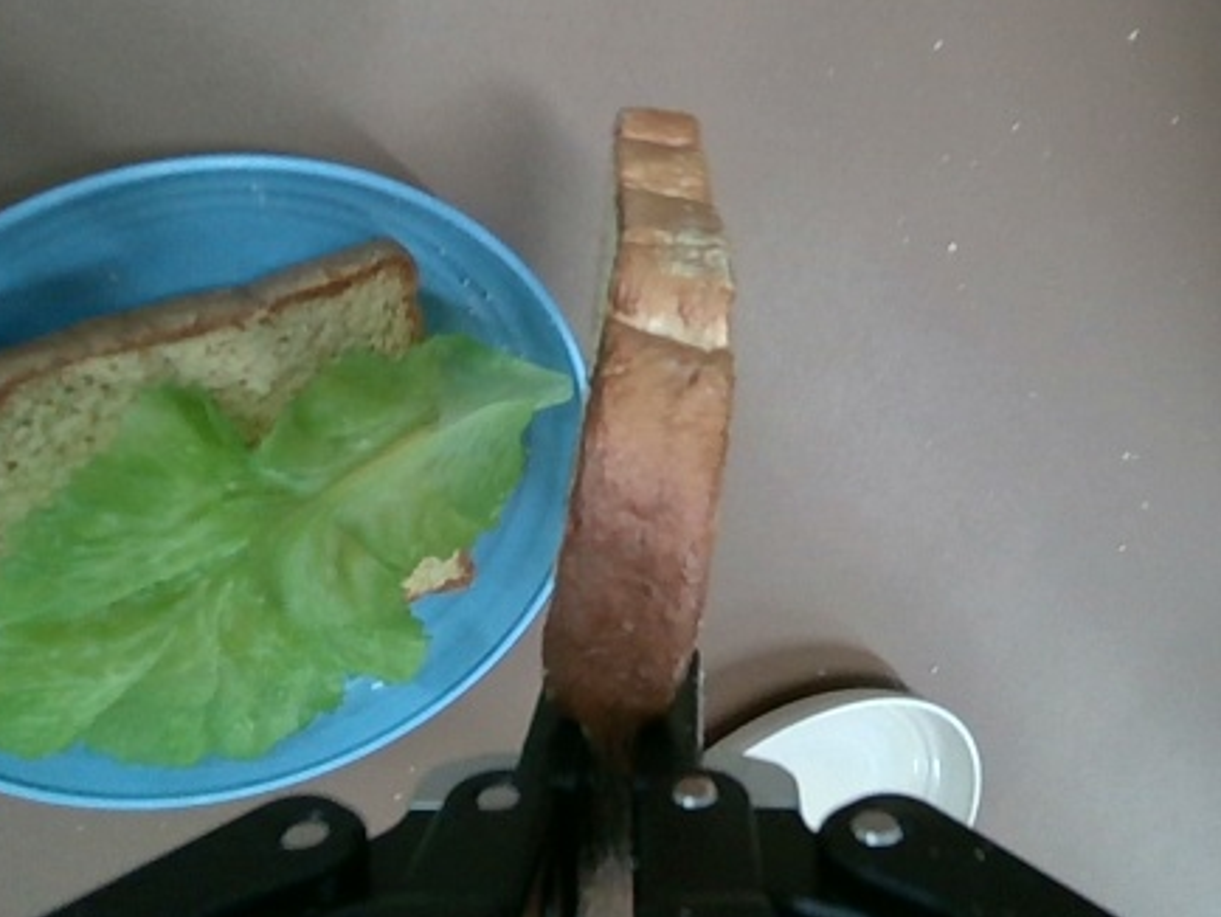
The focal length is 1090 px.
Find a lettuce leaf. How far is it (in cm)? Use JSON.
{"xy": [178, 611], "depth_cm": 29.0}
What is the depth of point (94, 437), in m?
0.273
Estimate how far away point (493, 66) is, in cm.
30.5
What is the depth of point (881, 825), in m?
0.109
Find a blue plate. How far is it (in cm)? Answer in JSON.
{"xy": [128, 237], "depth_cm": 27.1}
